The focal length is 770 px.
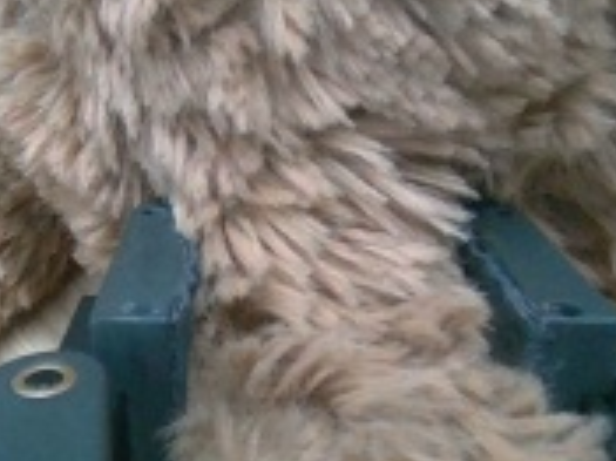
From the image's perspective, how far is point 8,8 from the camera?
0.092 m

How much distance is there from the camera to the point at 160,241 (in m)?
0.085

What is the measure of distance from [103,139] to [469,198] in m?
0.044

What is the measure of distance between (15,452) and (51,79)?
51 millimetres

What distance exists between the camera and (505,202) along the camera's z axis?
9.2 cm

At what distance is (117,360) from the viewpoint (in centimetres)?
7.2

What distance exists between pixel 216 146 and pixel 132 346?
0.024 meters

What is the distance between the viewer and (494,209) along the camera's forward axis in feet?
0.298

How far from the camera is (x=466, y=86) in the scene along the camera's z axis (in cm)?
8.2

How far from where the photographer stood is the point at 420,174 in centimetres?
8.6

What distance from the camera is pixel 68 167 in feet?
0.310

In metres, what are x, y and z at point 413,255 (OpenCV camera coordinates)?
(0.011, 0.003, 0.083)

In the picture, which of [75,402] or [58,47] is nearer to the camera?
[75,402]

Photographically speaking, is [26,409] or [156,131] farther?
[156,131]

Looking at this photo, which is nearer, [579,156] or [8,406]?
[8,406]

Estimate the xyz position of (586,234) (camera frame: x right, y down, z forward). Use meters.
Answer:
(0.034, 0.000, 0.098)

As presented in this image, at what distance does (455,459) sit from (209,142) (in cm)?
4.1

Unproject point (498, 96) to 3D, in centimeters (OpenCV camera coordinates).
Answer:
(2.0, -1.4, 8.4)

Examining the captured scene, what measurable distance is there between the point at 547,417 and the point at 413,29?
0.040 metres

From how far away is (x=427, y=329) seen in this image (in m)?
0.078
